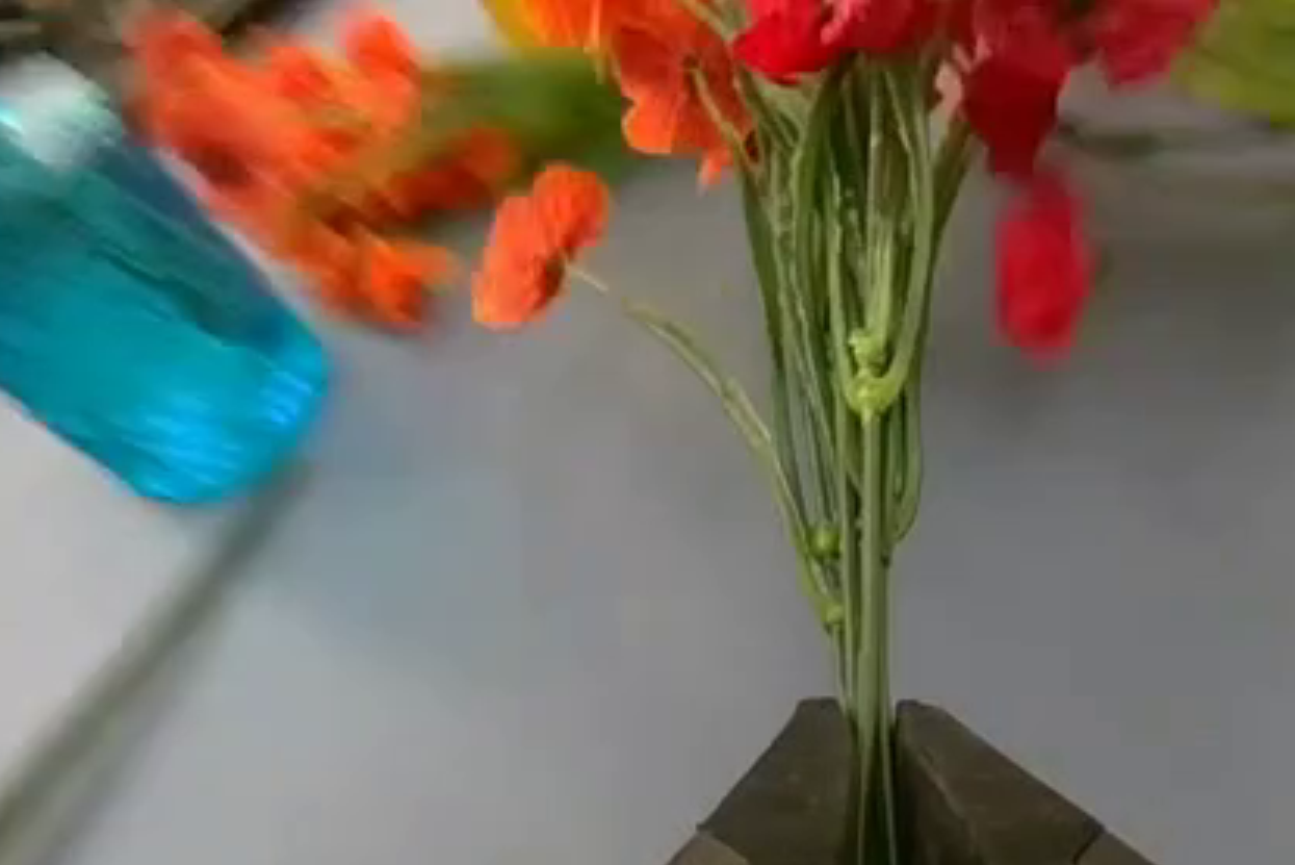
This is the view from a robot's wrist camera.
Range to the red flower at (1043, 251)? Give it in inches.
6.9 inches
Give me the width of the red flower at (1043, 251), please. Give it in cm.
1.6 centimeters
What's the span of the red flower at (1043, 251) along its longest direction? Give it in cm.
3.1 centimeters
